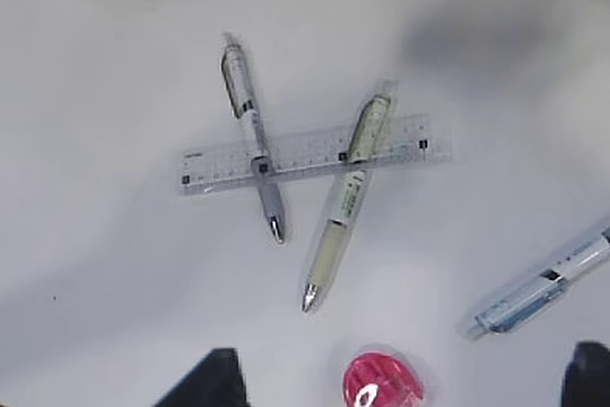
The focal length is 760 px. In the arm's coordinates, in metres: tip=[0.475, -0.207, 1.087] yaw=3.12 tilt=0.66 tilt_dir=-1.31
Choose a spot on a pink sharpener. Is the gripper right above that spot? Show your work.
Pink sharpener: at (380, 396)
Going straight down, the gripper lands at: (504, 361)
Gap right in the picture ≈ -0.065 m
Gap up in the picture ≈ -0.018 m
Picture right, in the arm's axes = (cos(yaw), sin(yaw)) = (cos(3.12), sin(3.12)) = (-1.000, 0.022)
Picture up, in the arm's axes = (-sin(yaw), cos(yaw)) = (-0.022, -1.000)
Move = gap right * picture right + gap up * picture up = -0.065 * (-1.000, 0.022) + (-0.018) * (-0.022, -1.000) = (0.065, 0.017) m
New position = tip + move = (0.475, -0.207) + (0.065, 0.017) = (0.540, -0.190) m
Distance to move = sqrt(0.065^2 + 0.017^2) = 0.067 m
Lined up (within 0.02 m)? 0.067 >= 0.02, so no
